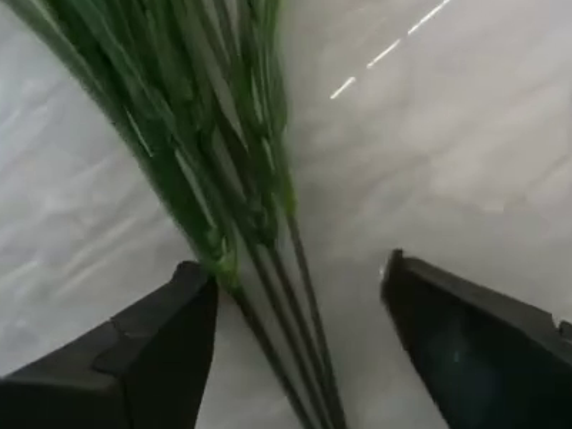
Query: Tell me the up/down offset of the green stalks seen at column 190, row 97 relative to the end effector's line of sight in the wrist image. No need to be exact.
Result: Up 0.04 m.
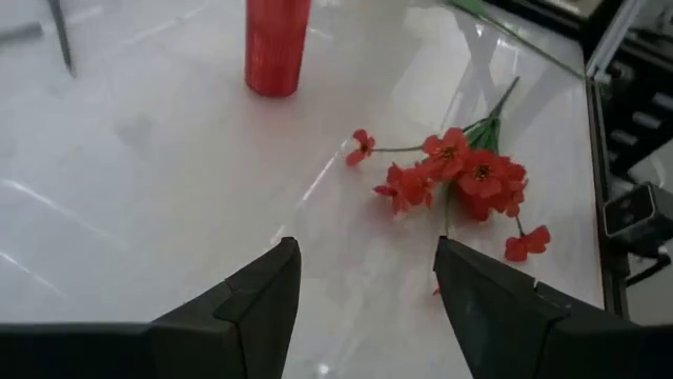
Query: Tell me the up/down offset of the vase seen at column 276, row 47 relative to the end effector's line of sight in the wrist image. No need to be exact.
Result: Up 0.07 m.
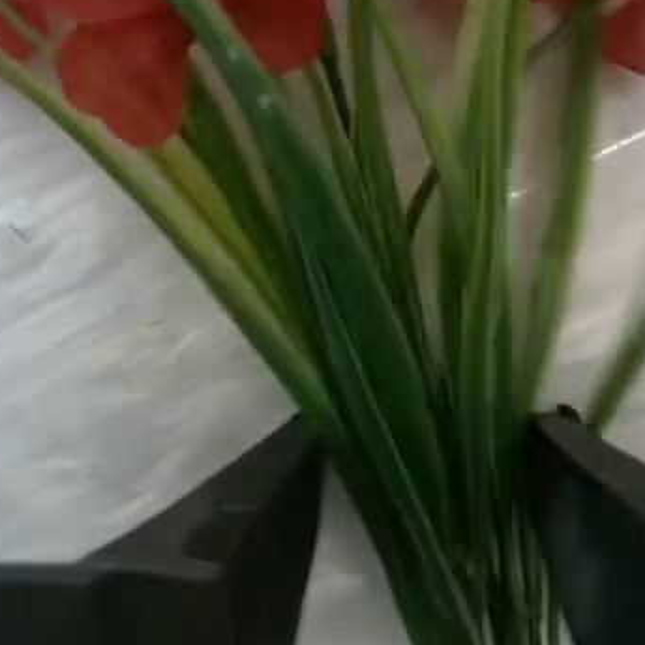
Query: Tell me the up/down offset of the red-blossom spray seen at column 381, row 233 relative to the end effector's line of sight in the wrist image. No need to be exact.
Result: Up 0.04 m.
